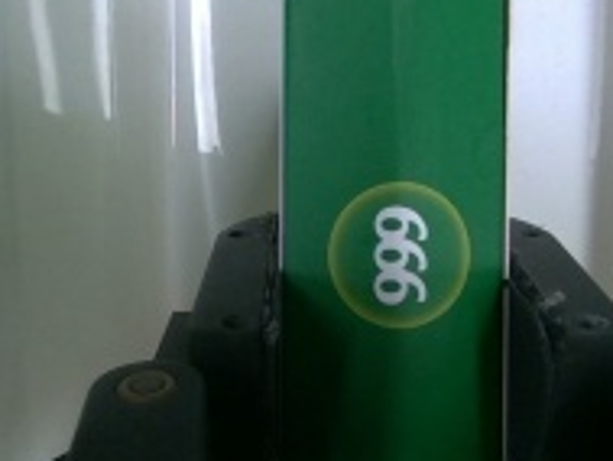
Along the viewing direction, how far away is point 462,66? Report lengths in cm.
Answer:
8.7cm
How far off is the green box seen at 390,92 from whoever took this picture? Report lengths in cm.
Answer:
8.7cm
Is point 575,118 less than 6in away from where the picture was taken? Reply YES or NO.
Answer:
NO
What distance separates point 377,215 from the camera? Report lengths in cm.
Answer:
8.7cm
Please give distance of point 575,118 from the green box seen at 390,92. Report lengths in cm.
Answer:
15.7cm
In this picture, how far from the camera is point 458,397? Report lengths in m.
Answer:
0.086m
